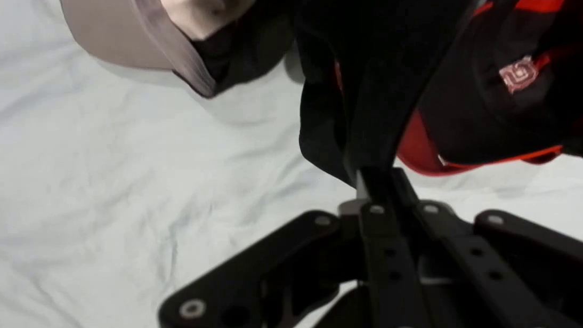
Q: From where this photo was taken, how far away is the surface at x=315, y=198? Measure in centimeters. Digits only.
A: 55.4
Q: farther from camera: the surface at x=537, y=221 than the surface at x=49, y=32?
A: Yes.
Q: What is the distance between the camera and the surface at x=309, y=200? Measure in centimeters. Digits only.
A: 55.5
